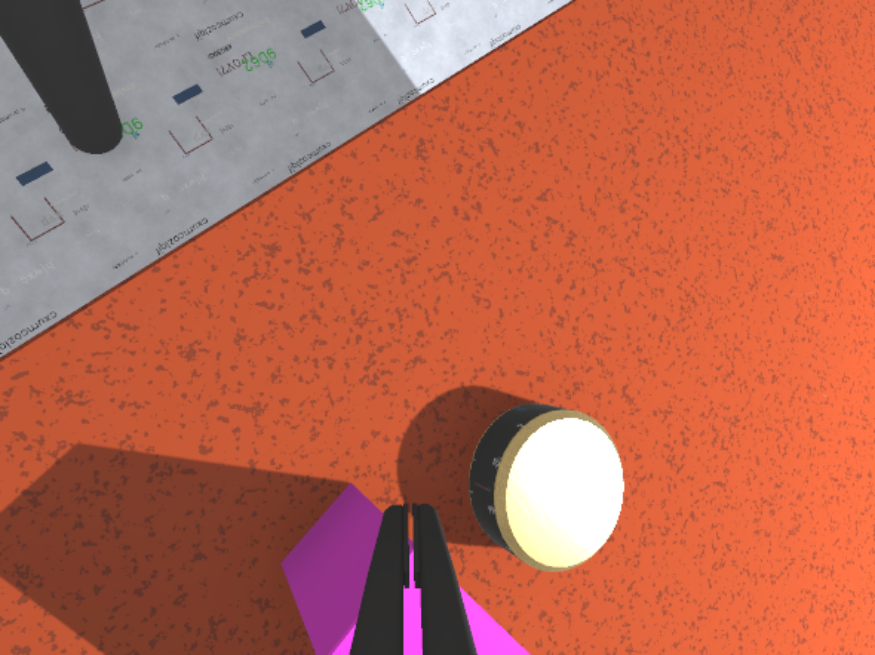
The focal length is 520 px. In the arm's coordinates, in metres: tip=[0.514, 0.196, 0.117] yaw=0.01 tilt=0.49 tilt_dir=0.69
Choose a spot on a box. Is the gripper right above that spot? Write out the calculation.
Box: pixel (340, 580)
Where the gripper would land: (284, 407)
Offset right in the image ≈ 0.011 m
Offset up in the image ≈ -0.061 m
Image right, in the arm's axes = (cos(yaw), sin(yaw)) = (cos(0.01), sin(0.01)) = (1.000, 0.010)
Image up, in the arm's axes = (-sin(yaw), cos(yaw)) = (-0.010, 1.000)
Move = offset right * image right + offset up * image up = 0.011 * (1.000, 0.010) + (-0.061) * (-0.010, 1.000) = (0.012, -0.061) m
Goal = tip + move = (0.514, 0.196) + (0.012, -0.061) = (0.526, 0.135) m
Length of the move = sqrt(0.012^2 + (-0.061)^2) = 0.062 m
Lined up (within 0.02 m)? 0.062 >= 0.02, so no
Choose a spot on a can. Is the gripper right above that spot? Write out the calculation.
Can: pixel (546, 485)
Where the gripper would land: (284, 407)
Offset right in the image ≈ 0.129 m
Offset up in the image ≈ -0.045 m
Image right, in the arm's axes = (cos(yaw), sin(yaw)) = (cos(0.01), sin(0.01)) = (1.000, 0.010)
Image up, in the arm's axes = (-sin(yaw), cos(yaw)) = (-0.010, 1.000)
Move = offset right * image right + offset up * image up = 0.129 * (1.000, 0.010) + (-0.045) * (-0.010, 1.000) = (0.129, -0.044) m
Goal = tip + move = (0.514, 0.196) + (0.129, -0.044) = (0.643, 0.152) m
Length of the move = sqrt(0.129^2 + (-0.044)^2) = 0.136 m
Lined up (within 0.02 m)? 0.136 >= 0.02, so no
